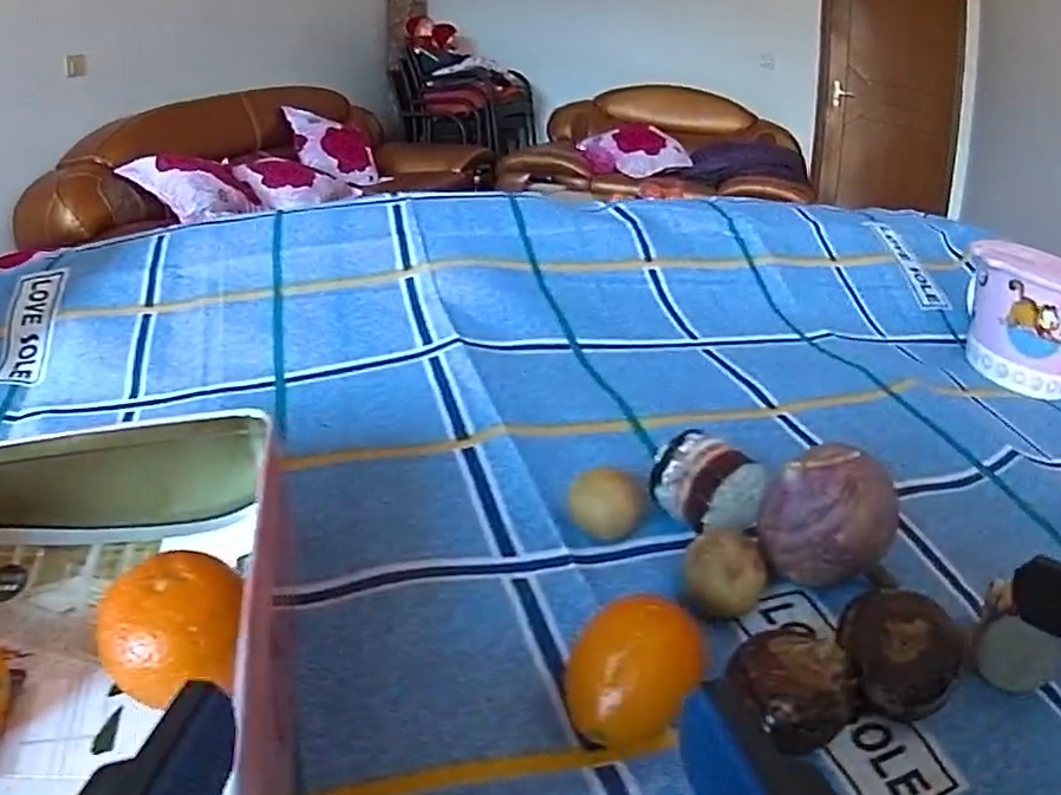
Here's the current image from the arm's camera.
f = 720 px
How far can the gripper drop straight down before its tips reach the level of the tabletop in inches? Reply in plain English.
The tool tip's height over the tabletop is 2.0 inches.
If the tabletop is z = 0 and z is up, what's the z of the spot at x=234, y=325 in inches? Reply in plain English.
Measured up from the tabletop, the spot at x=234, y=325 is at 0.6 inches.
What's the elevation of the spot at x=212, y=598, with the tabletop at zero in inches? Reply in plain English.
The spot at x=212, y=598 is 1.3 inches above the tabletop.
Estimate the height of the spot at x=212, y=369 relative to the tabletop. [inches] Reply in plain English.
Relative to the tabletop, the height of the spot at x=212, y=369 is 0.0 inches.
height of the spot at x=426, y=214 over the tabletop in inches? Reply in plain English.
Relative to the tabletop, the height of the spot at x=426, y=214 is 2.0 inches.
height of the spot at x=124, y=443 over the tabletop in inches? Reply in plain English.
Measured up from the tabletop, the spot at x=124, y=443 is at 1.5 inches.
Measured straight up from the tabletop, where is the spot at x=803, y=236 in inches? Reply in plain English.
Relative to the tabletop, the height of the spot at x=803, y=236 is 1.6 inches.
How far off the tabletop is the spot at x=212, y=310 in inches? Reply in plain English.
The spot at x=212, y=310 is 0.8 inches above the tabletop.
